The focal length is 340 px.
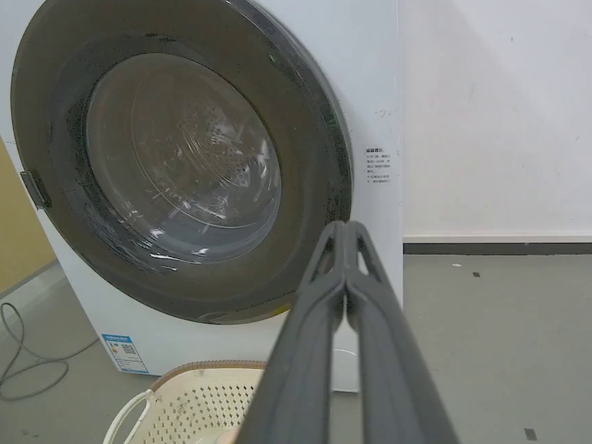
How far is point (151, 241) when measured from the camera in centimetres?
58.1

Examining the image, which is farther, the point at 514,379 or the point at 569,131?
the point at 569,131

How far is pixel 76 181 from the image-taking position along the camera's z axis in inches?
21.20

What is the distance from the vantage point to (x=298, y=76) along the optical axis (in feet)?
1.111

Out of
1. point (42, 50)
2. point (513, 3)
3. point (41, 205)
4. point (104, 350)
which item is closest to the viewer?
point (42, 50)

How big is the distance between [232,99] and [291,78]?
12.6 cm

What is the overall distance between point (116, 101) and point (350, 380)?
1.922ft

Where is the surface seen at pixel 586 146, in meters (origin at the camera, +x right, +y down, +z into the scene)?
(0.742, -0.192, 0.752)

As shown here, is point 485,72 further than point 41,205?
Yes

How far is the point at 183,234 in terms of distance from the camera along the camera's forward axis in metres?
0.589

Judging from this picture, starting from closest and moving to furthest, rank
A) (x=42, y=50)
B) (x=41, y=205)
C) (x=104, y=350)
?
(x=42, y=50)
(x=41, y=205)
(x=104, y=350)

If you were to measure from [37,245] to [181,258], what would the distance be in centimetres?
86.3

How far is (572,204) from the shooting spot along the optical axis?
2.702 feet

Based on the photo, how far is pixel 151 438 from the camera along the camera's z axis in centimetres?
54.8

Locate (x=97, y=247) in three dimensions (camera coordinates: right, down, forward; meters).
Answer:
(-0.313, 0.039, 0.568)

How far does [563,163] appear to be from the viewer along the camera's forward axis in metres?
0.784

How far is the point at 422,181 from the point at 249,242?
1.917ft

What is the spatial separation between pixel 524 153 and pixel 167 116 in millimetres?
837

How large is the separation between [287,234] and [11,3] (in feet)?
1.501

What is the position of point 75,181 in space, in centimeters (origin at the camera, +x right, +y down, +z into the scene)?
(-32.9, -6.2, 53.8)

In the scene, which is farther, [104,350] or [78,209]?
[104,350]

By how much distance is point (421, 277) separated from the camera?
926 millimetres

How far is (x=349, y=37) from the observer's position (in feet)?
1.158
